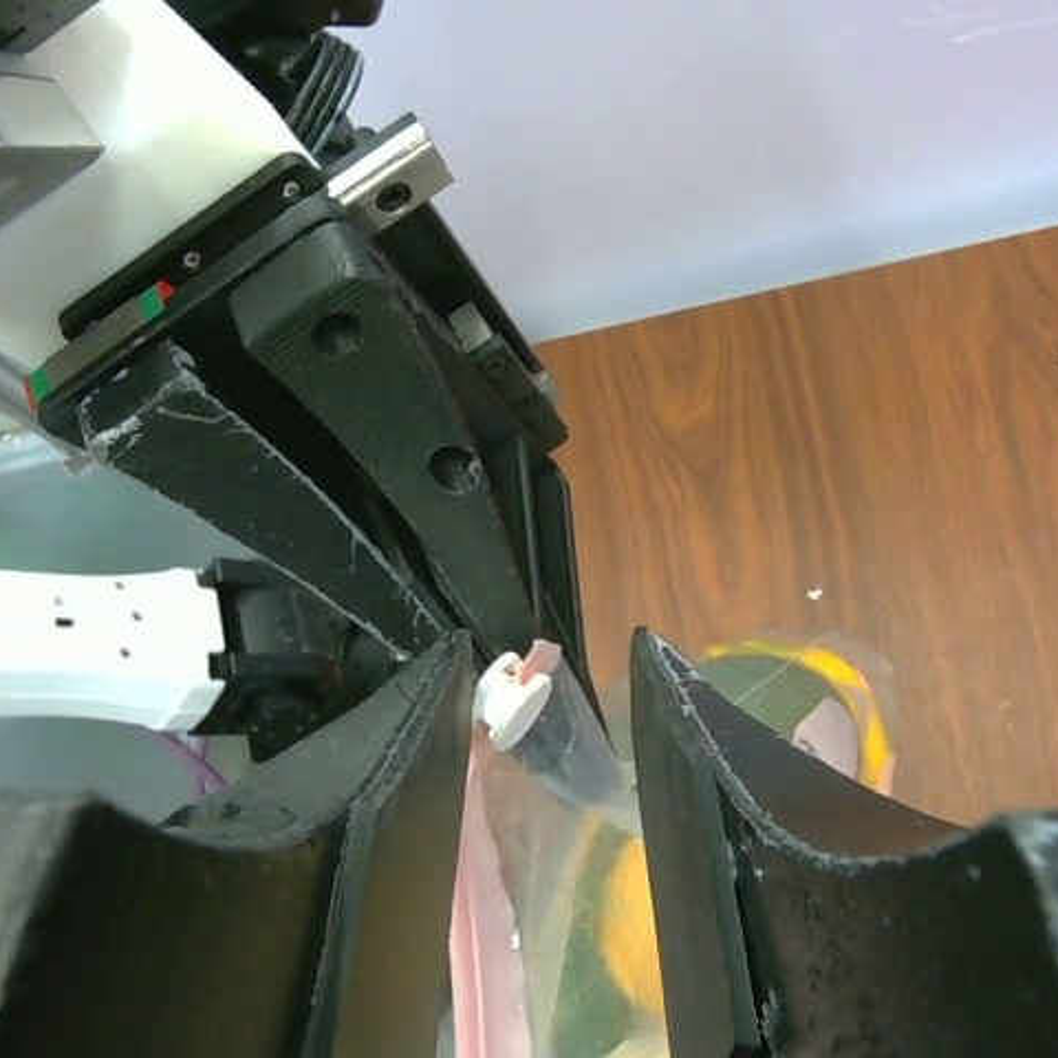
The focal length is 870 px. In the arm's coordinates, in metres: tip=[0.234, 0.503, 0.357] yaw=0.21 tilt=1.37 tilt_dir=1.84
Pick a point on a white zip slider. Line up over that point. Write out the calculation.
White zip slider: pixel (512, 697)
Spot straight below the gripper: (574, 677)
Error right in the picture ≈ -0.009 m
Error up in the picture ≈ -0.005 m
Picture right, in the arm's axes = (cos(yaw), sin(yaw)) = (cos(0.21), sin(0.21)) = (0.978, 0.208)
Picture up, in the arm's axes = (-sin(yaw), cos(yaw)) = (-0.208, 0.978)
Move = error right × picture right + error up × picture up = -0.009 × (0.978, 0.208) + (-0.005) × (-0.208, 0.978) = (-0.008, -0.007) m
Target = tip + move = (0.234, 0.503) + (-0.008, -0.007) = (0.226, 0.496) m
Distance to move = √((-0.008)² + (-0.007)²) = 0.011 m
Lined up before the move (within 0.02 m)? 0.011 < 0.02, so yes
